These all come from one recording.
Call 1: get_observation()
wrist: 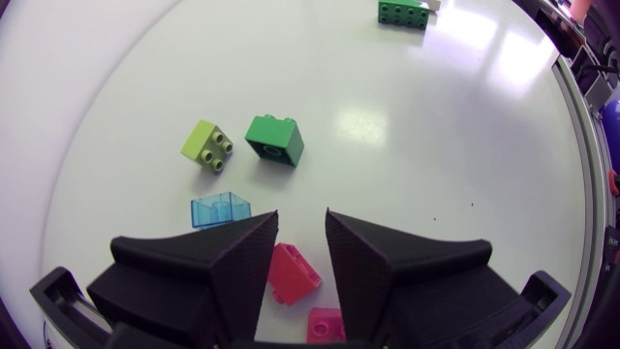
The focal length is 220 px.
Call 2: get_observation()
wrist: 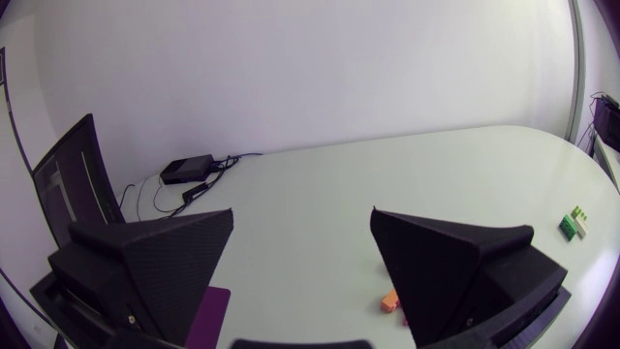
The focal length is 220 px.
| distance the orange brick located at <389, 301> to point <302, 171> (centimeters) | 49 |
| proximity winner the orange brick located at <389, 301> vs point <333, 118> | orange brick located at <389, 301> |
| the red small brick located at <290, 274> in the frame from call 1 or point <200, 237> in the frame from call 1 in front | point <200, 237> in the frame from call 1 |
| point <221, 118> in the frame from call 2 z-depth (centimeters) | 81 |
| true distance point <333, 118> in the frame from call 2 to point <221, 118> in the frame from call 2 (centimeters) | 43 |
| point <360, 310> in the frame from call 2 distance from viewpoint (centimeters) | 29 |
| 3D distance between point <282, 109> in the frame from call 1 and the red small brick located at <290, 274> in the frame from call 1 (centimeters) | 13 |
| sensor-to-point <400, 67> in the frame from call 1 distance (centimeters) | 18 |
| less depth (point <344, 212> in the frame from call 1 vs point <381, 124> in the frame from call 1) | point <344, 212> in the frame from call 1 |
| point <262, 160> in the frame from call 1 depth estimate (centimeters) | 17 |
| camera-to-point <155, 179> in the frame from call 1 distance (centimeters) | 18 |
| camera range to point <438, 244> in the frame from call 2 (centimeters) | 5 |
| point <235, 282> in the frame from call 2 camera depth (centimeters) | 39 |
